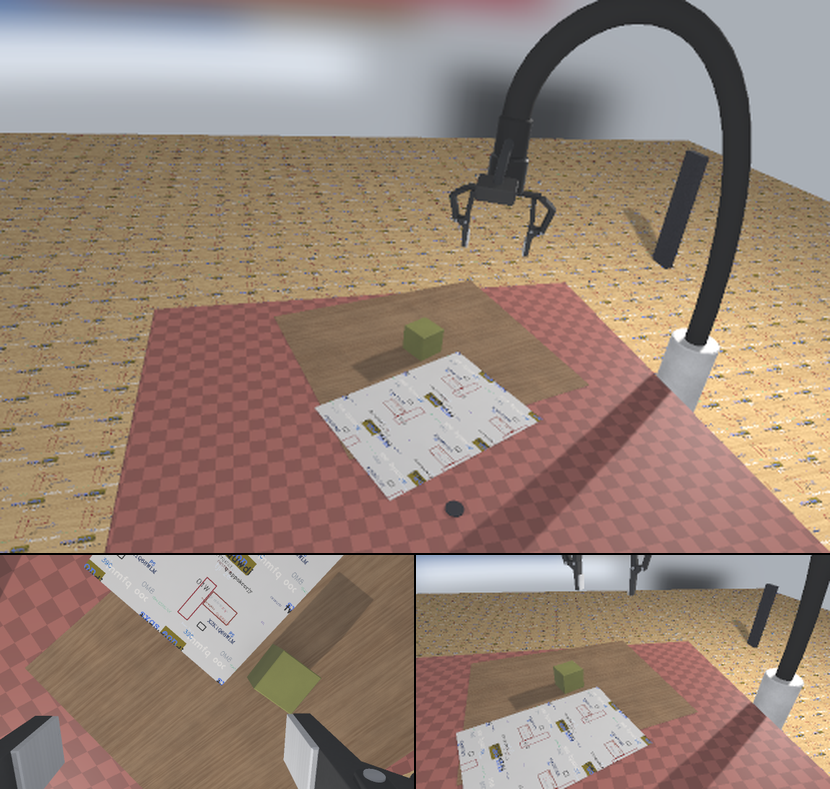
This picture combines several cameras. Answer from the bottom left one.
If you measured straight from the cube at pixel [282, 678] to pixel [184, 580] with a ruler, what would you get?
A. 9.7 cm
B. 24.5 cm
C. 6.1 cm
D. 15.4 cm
D.
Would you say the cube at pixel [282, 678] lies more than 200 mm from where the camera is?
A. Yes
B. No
A.
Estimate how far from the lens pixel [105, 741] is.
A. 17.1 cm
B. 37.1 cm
B.
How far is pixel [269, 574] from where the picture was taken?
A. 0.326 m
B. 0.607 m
A.
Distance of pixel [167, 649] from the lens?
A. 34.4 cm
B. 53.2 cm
A.
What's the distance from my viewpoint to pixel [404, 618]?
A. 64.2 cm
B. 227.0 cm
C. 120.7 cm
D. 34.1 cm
D.
